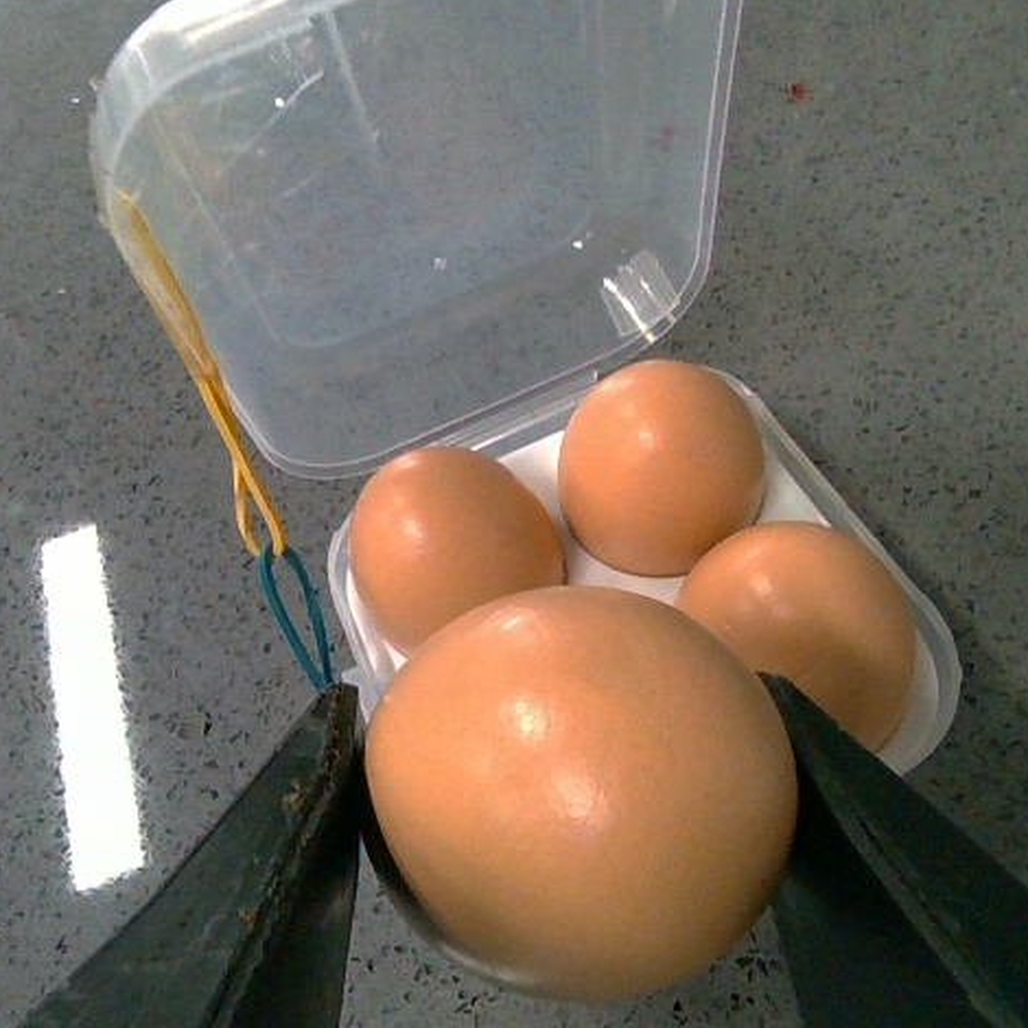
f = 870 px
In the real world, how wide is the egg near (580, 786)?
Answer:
Roughly 3.9 cm.
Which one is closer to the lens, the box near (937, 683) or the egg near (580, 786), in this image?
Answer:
The egg.
